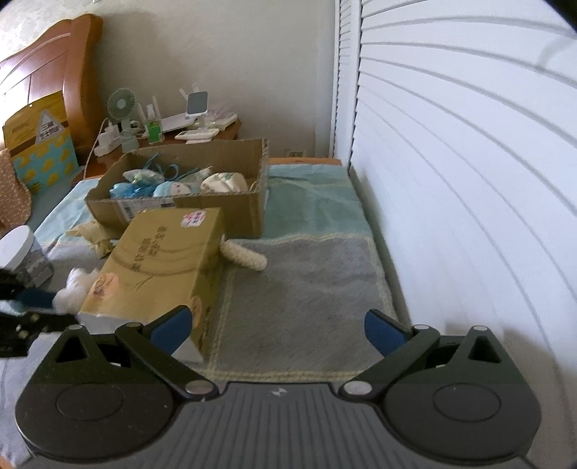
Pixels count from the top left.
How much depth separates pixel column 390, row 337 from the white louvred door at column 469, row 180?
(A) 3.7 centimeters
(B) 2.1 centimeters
(A) 3.7 centimeters
